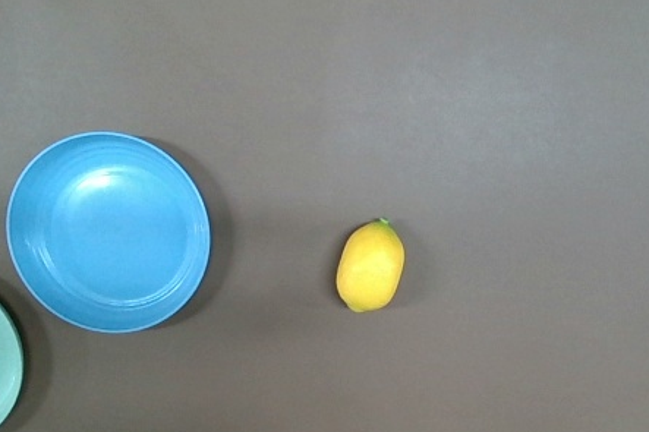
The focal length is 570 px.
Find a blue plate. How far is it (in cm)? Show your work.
Pixel: (107, 232)
Endpoints: (34, 158), (181, 305)
Size in the image = √((181 - 34)² + (305 - 158)²) = 208 px
Real size ≈ 20.1 cm
Distance = focal length · real size / size in the image = 570 · 20.1 / 208 = 55.1 cm
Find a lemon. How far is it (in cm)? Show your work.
Pixel: (371, 258)
Endpoints: (357, 311), (385, 219)
Size in the image = √((385 - 357)² + (311 - 219)²) = 96 px
Real size ≈ 9.3 cm
Distance = focal length · real size / size in the image = 570 · 9.3 / 96 = 55.2 cm
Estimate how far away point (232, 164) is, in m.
0.572
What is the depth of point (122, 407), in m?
0.608
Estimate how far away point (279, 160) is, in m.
0.572
